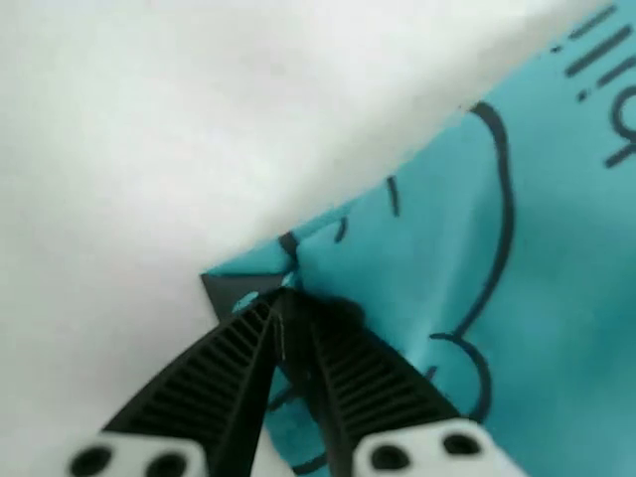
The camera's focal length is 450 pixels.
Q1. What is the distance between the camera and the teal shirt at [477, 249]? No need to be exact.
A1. about 115 mm

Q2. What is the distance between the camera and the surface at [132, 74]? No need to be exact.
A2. about 105 mm

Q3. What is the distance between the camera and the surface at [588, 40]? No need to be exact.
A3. about 102 mm

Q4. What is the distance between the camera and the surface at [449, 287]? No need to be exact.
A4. about 118 mm

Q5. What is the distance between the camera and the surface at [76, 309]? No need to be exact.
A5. about 120 mm

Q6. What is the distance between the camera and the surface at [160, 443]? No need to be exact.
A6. about 74 mm

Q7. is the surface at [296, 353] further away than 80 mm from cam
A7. yep

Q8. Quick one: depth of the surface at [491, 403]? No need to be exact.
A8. about 129 mm

